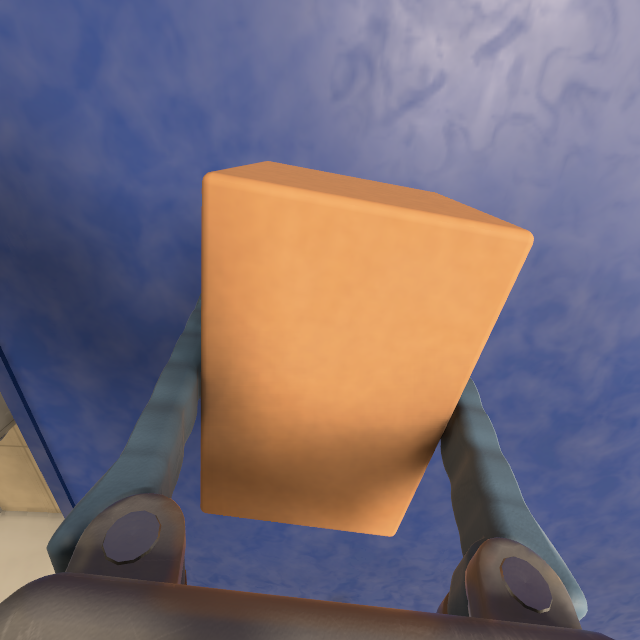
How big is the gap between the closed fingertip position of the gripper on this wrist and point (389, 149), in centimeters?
17.3

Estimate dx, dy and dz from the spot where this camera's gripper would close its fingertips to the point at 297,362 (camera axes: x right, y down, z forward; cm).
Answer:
(-1.1, 1.1, -7.1)

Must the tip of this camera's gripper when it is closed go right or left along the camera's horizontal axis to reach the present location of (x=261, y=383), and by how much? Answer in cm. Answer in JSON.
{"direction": "left", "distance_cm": 2.3}

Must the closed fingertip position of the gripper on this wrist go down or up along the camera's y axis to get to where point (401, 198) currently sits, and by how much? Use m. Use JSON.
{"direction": "up", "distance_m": 0.042}

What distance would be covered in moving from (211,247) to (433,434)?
98 millimetres

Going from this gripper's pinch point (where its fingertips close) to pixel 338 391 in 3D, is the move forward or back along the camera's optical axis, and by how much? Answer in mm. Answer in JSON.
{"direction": "back", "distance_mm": 66}

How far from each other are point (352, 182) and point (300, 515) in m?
0.14

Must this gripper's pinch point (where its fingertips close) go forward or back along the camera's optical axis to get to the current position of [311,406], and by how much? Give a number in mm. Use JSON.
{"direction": "back", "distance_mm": 62}

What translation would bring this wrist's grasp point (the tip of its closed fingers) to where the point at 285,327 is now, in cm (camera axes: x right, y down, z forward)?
(-1.4, -0.1, -7.7)

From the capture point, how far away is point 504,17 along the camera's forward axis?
22.6 cm

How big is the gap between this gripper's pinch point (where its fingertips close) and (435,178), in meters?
0.18

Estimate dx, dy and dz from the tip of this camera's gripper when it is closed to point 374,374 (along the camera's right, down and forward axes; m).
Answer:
(0.014, 0.015, -0.069)

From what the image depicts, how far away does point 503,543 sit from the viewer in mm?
71

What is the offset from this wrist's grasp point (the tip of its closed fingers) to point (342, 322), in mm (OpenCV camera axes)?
(3, -2, -78)

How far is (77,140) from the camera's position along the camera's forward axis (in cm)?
26.6

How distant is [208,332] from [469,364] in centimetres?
8.3

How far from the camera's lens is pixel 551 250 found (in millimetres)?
298

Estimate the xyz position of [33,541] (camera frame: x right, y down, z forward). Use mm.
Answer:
(-1431, 1107, 1647)

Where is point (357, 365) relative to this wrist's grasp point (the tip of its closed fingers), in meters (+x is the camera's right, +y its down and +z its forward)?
(0.009, 0.012, -0.071)

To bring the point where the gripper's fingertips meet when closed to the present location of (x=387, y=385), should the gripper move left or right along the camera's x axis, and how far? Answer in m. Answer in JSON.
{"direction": "right", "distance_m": 0.019}
